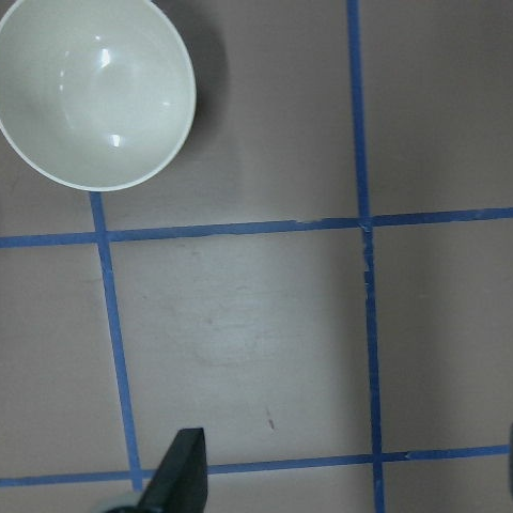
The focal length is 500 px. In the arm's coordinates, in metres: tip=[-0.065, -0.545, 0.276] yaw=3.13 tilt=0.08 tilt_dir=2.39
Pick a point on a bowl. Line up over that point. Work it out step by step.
Bowl: at (91, 77)
Going straight down, the gripper lands at: (311, 266)
Offset right in the picture ~ -0.182 m
Offset up in the picture ~ 0.169 m
Picture right, in the arm's axes = (cos(yaw), sin(yaw)) = (cos(3.13), sin(3.13)) = (-1.000, 0.012)
Picture up, in the arm's axes = (-sin(yaw), cos(yaw)) = (-0.012, -1.000)
Move = offset right * picture right + offset up * picture up = -0.182 * (-1.000, 0.012) + 0.169 * (-0.012, -1.000) = (0.180, -0.171) m
Goal = tip + move = (-0.065, -0.545) + (0.180, -0.171) = (0.115, -0.716) m
Distance to move = sqrt(0.180**2 + (-0.171)**2) = 0.248 m
Lined up already (within 0.02 m)? 0.248 >= 0.02, so no
